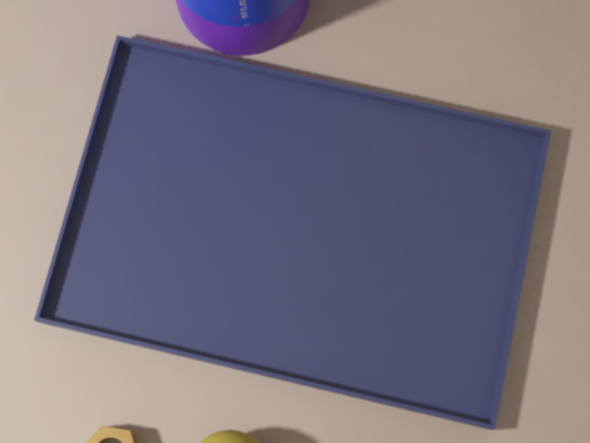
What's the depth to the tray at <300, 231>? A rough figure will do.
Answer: It's 53 cm away.
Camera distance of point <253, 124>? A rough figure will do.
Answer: Depth: 55 cm.
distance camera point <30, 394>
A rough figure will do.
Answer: That's 52 cm.
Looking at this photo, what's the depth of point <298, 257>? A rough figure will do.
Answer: About 53 cm from the camera.
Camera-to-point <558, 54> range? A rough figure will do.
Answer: 56 cm or so.
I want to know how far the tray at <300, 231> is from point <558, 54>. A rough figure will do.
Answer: roughly 17 cm
